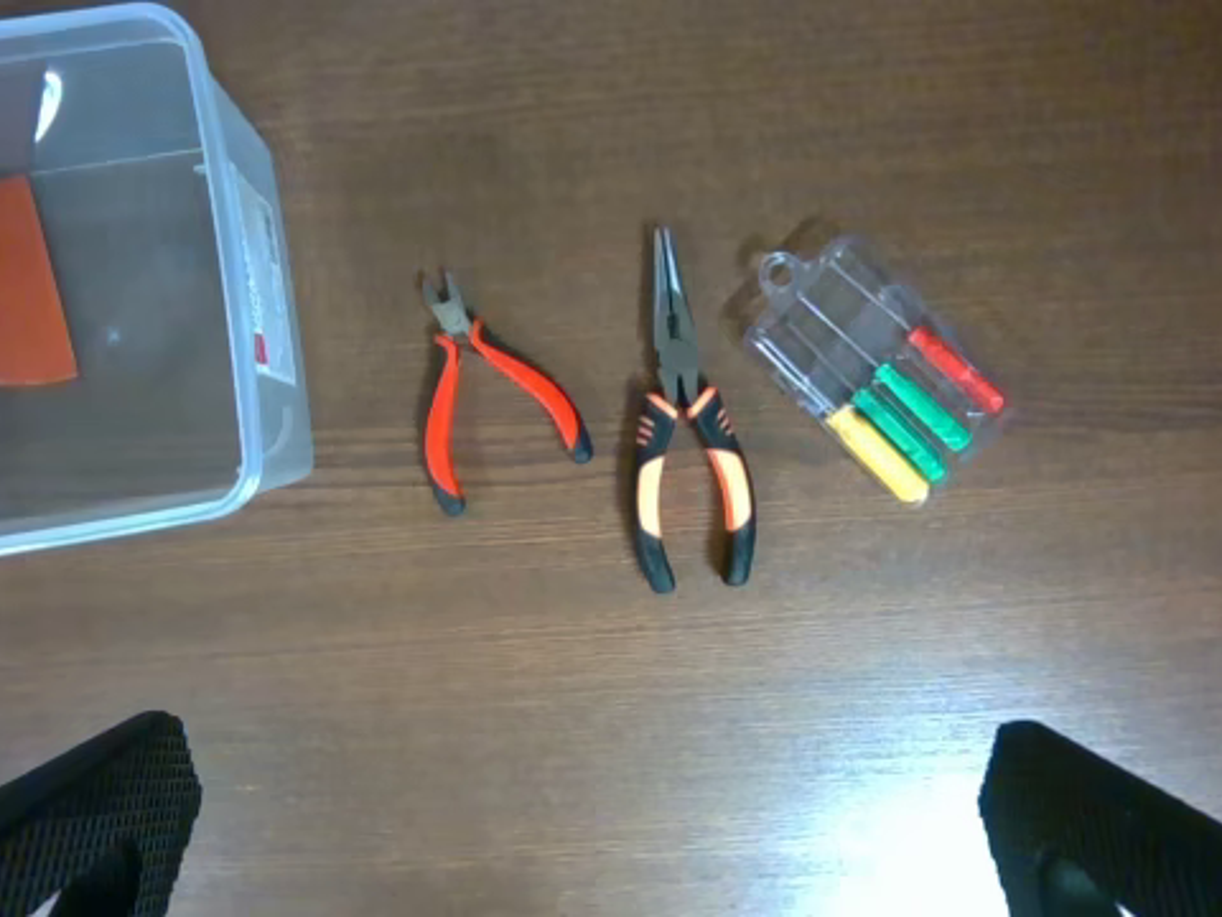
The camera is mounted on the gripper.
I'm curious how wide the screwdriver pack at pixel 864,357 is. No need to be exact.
Probably around 77 millimeters.
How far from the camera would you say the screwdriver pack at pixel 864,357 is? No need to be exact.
Around 389 millimeters.
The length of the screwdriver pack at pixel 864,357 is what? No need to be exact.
I make the screwdriver pack at pixel 864,357 about 137 millimeters.
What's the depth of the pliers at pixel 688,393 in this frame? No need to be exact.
That's 383 millimeters.
